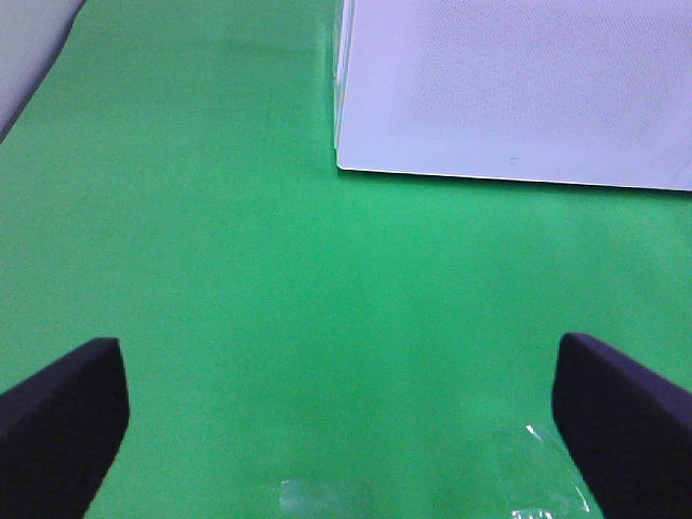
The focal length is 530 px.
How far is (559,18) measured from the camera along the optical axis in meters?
0.394

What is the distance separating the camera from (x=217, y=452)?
341 millimetres

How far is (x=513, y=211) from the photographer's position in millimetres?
493

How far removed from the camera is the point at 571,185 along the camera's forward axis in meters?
0.519

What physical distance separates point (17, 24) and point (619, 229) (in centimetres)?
63.8

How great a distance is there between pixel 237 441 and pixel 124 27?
21.75 inches

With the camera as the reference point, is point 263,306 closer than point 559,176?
Yes

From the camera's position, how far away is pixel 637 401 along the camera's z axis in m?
0.092

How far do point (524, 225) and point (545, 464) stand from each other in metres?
0.210

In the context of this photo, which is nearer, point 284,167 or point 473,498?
point 473,498

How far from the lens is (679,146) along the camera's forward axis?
1.556 feet

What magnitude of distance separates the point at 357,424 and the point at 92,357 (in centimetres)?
27.8

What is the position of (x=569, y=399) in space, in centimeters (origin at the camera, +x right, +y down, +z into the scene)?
(4.8, 3.5, 11.5)

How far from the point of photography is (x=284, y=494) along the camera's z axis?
0.326m

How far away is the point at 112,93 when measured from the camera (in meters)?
0.585

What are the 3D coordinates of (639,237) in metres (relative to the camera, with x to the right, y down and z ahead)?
(0.263, 0.001, 0.479)

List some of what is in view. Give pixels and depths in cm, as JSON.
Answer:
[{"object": "green table", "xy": [271, 325], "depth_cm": 40.3}]

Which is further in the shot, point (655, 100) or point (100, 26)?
point (100, 26)
